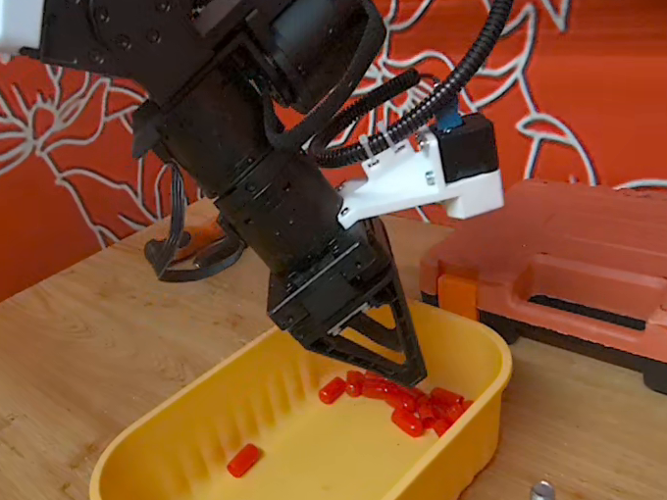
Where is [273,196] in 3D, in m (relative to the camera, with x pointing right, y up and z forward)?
(-0.035, 0.028, 0.367)

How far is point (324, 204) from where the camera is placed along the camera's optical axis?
0.382 metres

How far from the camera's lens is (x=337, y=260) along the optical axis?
36.6cm

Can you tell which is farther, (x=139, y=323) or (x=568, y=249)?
(x=139, y=323)

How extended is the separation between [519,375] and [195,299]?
0.337 m

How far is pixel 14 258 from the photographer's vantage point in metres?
0.800

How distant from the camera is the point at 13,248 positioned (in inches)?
31.42

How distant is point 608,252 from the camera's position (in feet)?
1.680

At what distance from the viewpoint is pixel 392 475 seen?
42.2cm

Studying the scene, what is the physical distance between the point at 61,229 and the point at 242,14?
58.8cm

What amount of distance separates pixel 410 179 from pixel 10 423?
1.272 feet

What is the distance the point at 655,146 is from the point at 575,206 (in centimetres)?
8.7

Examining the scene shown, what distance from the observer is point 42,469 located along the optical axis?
1.570ft

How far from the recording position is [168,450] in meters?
0.411

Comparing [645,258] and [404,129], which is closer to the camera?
[404,129]

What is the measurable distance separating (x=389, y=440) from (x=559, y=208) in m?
0.269

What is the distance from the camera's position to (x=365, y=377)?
498 millimetres

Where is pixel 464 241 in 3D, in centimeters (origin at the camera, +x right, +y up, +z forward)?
(11.0, 0.6, 56.8)

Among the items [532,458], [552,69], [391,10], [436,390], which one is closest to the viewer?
[532,458]

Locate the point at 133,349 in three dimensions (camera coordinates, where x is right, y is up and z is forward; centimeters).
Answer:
(-19.0, -8.8, 61.0)

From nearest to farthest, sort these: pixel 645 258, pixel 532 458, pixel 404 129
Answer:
pixel 404 129, pixel 532 458, pixel 645 258

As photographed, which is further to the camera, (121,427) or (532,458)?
(121,427)

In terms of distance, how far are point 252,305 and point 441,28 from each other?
13.12 inches
